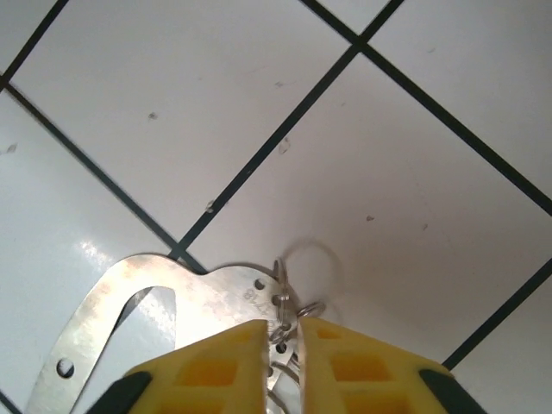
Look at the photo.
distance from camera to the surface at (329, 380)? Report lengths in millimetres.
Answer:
61 millimetres
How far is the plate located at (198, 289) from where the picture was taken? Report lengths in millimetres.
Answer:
130 millimetres
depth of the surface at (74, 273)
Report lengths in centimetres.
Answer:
13.6 centimetres
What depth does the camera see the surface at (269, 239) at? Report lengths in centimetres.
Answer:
12.6 centimetres
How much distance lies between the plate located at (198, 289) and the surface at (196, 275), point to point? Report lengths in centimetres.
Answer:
0.5 centimetres
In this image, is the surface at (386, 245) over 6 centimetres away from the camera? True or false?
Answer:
True
